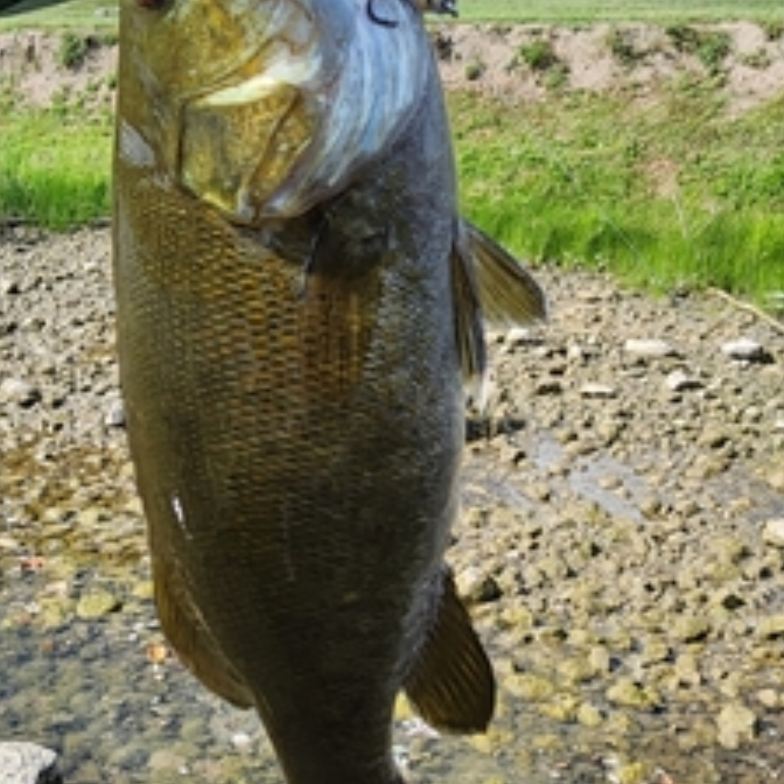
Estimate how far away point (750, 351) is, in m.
7.445
